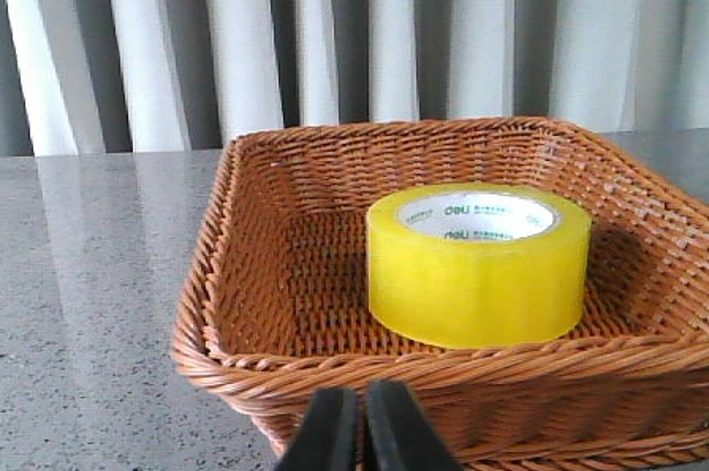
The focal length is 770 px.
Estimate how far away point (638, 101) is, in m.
0.783
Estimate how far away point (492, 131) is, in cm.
55.2
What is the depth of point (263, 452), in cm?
30.7
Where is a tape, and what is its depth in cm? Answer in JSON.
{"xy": [473, 263], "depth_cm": 34.0}
